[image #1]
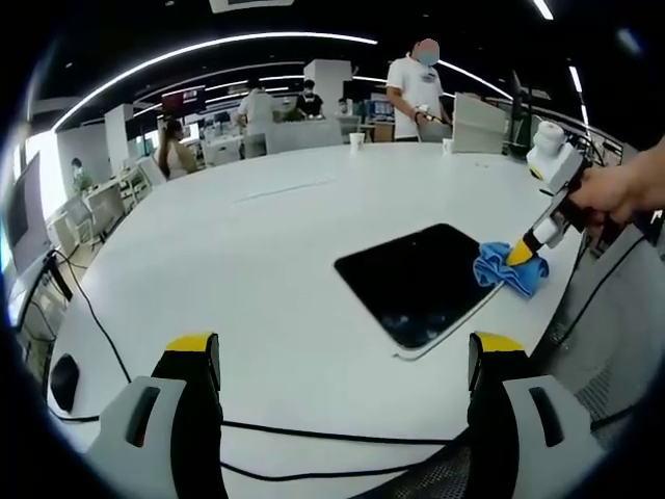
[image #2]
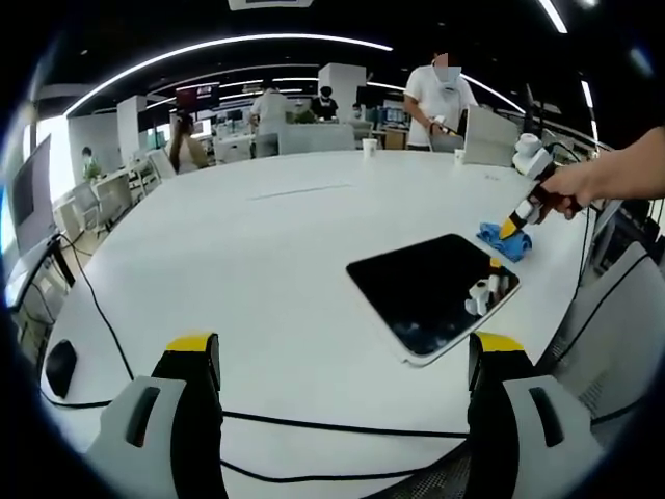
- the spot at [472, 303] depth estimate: 23.5 centimetres
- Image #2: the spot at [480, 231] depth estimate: 38.0 centimetres
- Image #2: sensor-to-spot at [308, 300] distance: 25.5 centimetres
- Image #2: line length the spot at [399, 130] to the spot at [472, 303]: 463.3 centimetres
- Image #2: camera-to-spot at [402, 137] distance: 399.7 centimetres
